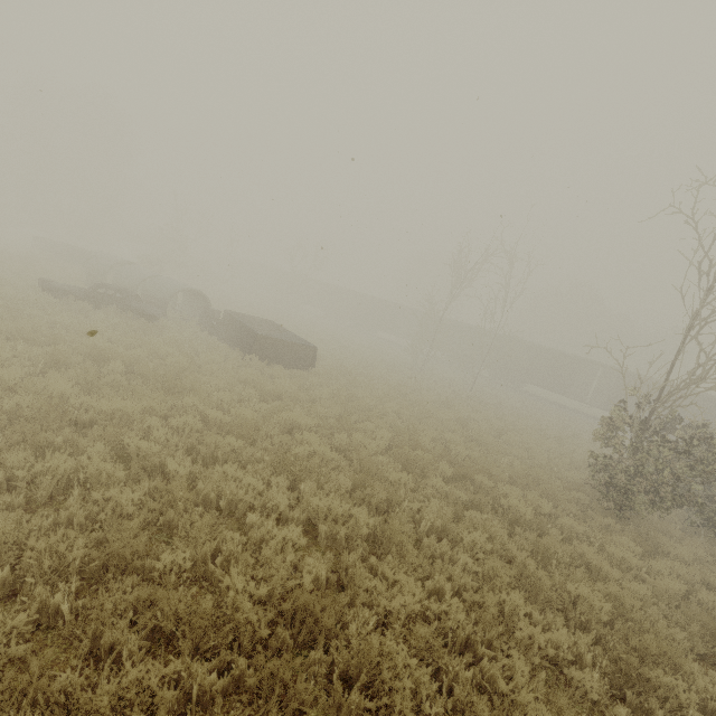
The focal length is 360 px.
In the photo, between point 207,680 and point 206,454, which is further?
point 206,454

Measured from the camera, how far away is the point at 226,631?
3695mm

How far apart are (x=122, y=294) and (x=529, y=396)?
3332 cm

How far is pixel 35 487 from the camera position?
15.8ft

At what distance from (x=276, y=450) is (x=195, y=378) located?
4.42 meters

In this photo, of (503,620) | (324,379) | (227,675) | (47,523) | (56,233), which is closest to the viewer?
(227,675)

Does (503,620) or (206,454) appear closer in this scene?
(503,620)

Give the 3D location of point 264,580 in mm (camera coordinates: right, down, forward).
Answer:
(-1213, 2883, 4648)

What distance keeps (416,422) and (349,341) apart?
63.6ft

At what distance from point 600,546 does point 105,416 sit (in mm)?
10792

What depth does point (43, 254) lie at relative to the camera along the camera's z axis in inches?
981

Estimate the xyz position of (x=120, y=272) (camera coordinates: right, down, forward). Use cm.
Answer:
(-1483, -534, 2233)

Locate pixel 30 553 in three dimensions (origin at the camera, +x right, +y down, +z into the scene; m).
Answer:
(-3.23, 1.92, 3.53)

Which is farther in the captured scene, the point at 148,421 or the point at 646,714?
the point at 148,421

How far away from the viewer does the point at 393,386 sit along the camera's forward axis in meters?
19.0

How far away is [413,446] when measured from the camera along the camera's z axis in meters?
10.7

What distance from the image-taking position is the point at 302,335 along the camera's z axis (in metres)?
27.8

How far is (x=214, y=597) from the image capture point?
4086 mm

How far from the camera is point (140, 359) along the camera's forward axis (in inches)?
425

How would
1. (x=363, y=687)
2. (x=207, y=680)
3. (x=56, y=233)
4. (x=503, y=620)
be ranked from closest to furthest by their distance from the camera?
1. (x=207, y=680)
2. (x=363, y=687)
3. (x=503, y=620)
4. (x=56, y=233)

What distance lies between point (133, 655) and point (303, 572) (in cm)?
195
